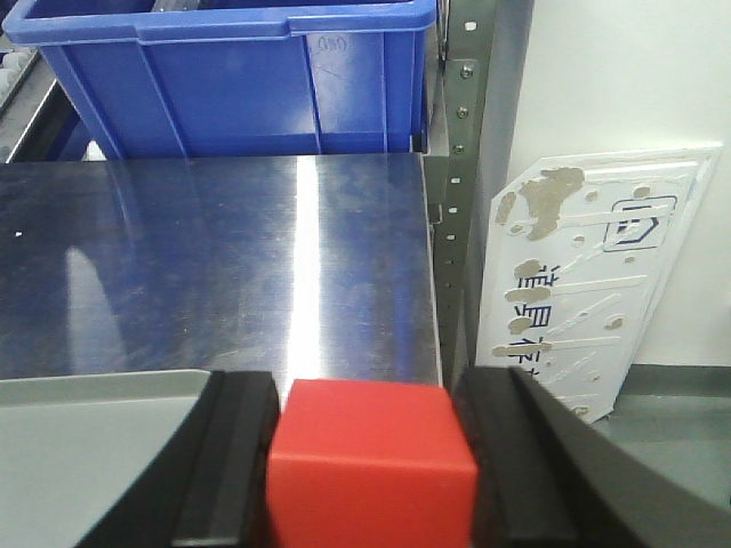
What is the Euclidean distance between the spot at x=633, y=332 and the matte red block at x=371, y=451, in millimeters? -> The distance is about 1081 millimeters.
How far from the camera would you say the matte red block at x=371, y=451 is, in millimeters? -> Depth: 89 millimeters.
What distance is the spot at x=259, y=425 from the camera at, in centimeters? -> 9.2 centimeters.
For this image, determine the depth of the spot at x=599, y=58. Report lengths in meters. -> Estimated at 0.724 meters.
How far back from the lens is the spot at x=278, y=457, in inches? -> Roughly 3.4 inches from the viewpoint.
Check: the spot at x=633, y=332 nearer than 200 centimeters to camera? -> Yep.
